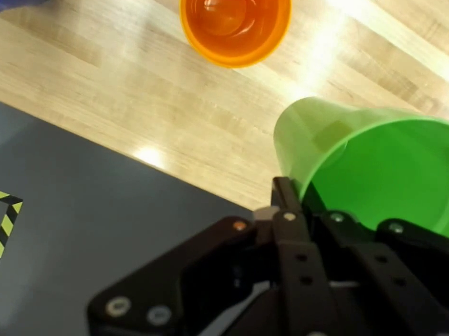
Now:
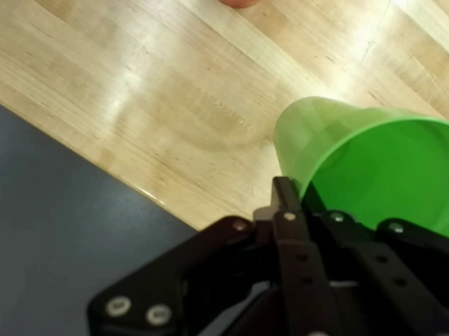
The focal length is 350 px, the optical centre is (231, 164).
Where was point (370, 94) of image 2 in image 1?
[329, 83]
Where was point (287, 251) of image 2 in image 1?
on the gripper
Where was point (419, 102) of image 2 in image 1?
[369, 83]
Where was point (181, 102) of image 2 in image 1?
[189, 110]
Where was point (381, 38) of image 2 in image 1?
[334, 40]
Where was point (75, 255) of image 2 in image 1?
[116, 196]
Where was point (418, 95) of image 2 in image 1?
[368, 78]
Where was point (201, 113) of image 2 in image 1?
[204, 115]
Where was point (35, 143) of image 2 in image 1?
hidden
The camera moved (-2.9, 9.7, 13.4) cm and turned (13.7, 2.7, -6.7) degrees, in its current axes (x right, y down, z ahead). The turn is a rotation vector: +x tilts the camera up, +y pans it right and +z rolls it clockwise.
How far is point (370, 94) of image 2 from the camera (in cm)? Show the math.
In image 1: (329, 83)
Lens distortion: small
Corrected for the turn = (329, 83) rotated by (-13.7, -2.7, 6.7) degrees = (313, 179)
Disparity in y = 179 - 94 = 85 px
Pixels from centre = 179 - 164 = 15 px
Depth = (focal length * move down - pixels from centre * move ahead) / disparity = (350 * 9.7 - 15 * 13.4) / 85 = (3395 - 201) / 85 = 3194 / 85 = 37.6 cm
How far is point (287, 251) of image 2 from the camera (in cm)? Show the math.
In image 1: it moves with the camera, so can't triangulate
Depth ~ 9.9 cm
